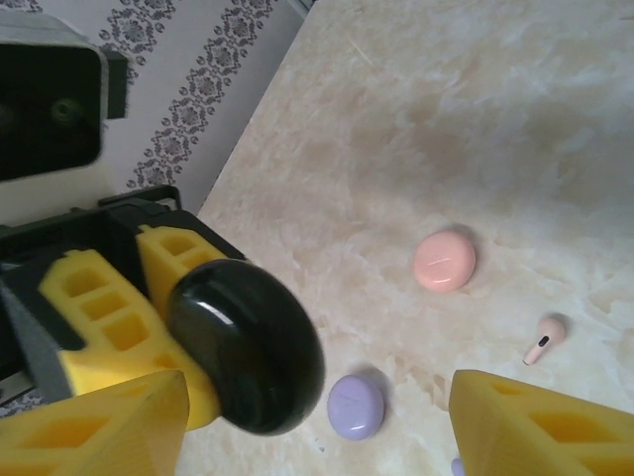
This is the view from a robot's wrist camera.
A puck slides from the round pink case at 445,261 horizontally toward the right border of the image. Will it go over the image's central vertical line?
no
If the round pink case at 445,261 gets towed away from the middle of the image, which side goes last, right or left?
left
